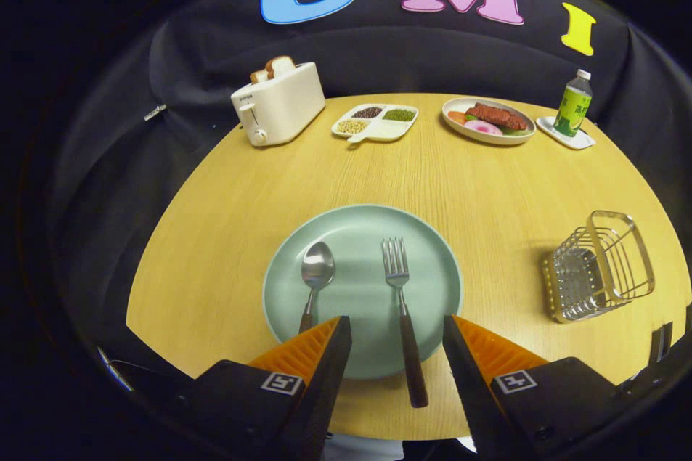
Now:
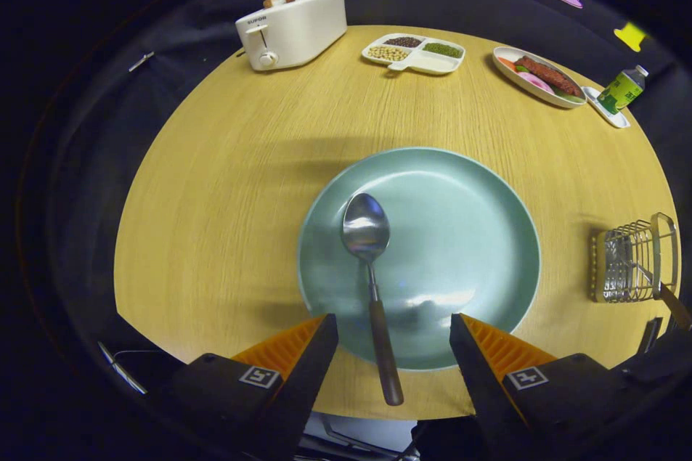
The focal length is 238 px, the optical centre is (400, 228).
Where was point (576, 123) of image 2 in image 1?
[525, 157]
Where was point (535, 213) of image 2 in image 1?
[471, 247]
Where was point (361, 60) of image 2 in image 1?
[332, 135]
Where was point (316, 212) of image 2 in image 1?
[279, 257]
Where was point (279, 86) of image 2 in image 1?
[270, 161]
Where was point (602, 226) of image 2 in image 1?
[554, 247]
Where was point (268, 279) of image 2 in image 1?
[249, 306]
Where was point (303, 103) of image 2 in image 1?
[285, 177]
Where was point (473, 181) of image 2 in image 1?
[403, 226]
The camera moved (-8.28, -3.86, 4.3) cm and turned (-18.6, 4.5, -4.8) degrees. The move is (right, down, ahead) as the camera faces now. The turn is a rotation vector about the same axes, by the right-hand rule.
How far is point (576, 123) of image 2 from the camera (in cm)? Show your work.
Same point in image 1: (525, 157)
Lens distortion: too large to triangulate
Depth ≈ 29.0 cm
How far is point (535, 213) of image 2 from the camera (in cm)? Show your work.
Same point in image 1: (471, 247)
Lens distortion: too large to triangulate
Depth ≈ 22.8 cm
